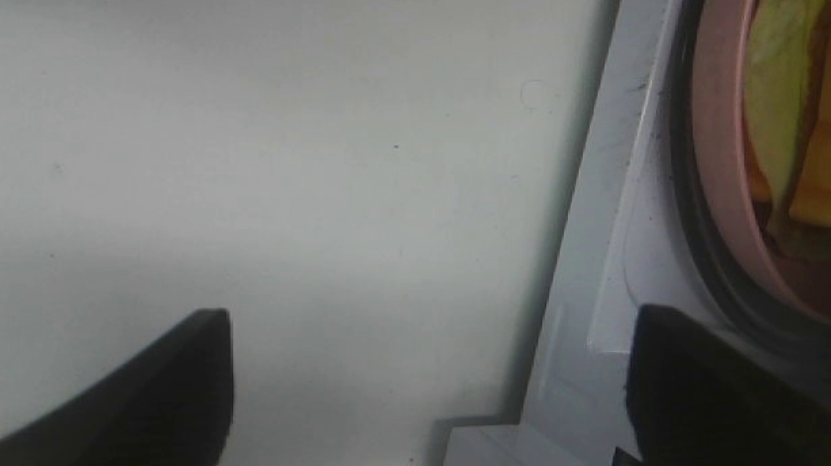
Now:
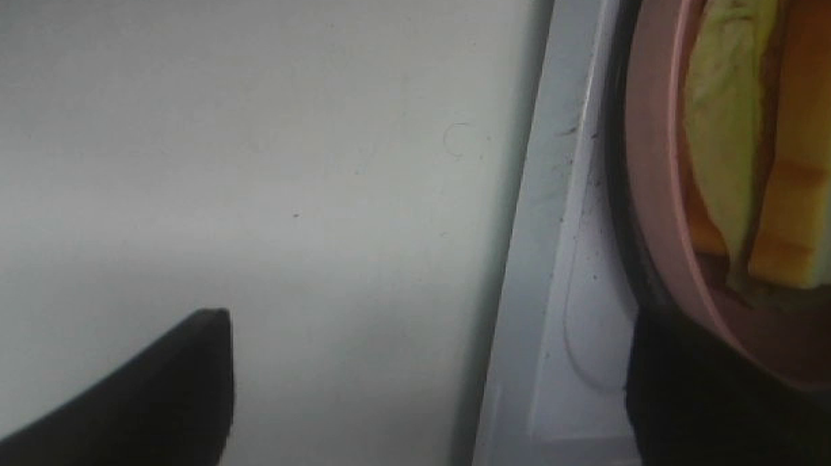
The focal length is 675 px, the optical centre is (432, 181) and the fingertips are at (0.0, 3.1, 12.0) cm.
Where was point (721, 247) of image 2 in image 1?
[766, 194]
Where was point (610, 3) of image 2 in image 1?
out of view
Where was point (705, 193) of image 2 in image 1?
[756, 145]
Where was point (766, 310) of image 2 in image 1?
[796, 260]
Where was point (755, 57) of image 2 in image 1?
[806, 30]
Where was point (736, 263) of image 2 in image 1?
[778, 209]
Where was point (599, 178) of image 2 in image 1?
[661, 131]
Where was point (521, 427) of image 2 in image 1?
[582, 339]
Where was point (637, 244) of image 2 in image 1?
[692, 189]
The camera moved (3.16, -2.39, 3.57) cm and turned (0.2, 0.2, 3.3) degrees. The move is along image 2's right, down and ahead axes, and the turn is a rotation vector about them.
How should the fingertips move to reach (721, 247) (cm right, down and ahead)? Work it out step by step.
In image 1: (766, 194)
Lens distortion: small
Corrected for the turn = (766, 194) rotated by (-0.2, -0.2, -3.3) degrees = (763, 177)
Parallax in y = 177 - 247 = -70 px
Pixels from centre = 177 - 181 = -4 px
Depth = (focal length * move down - pixels from centre * move ahead) / parallax = (675 * (-2.39) - (-4) * 3.57) / (-70) = (-1613.25 - (-14.28)) / (-70) = -1598.97 / (-70) = 22.8 cm
Right of the camera = (x - centre x) * depth / focal length = (721 - 432) * 22.8 / 675 = 9.8 cm
Down from the camera = (y - centre y) * depth / focal length = (247 - 181) * 22.8 / 675 = 2.2 cm
From the fingertips = (right, down, depth) - fingertips = (9.8, 2.2, 22.8) - (0.0, 3.1, 12.0) = (9.8, -0.9, 10.8) cm
Would closing now pinch that exact spot? no
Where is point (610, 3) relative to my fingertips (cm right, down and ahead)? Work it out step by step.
In image 1: out of view, so can't triangulate
Estimated depth: about 24.0 cm
Right of the camera = (x - centre x) * depth / focal length = (610 - 432) * 24.0 / 675 = 6.3 cm
Down from the camera = (y - centre y) * depth / focal length = (3 - 181) * 24.0 / 675 = -6.3 cm
From the fingertips = (right, down, depth) - fingertips = (6.3, -6.3, 24.0) - (0.0, 3.1, 12.0) = (6.3, -9.4, 12.0) cm
Would closing now pinch that exact spot? no
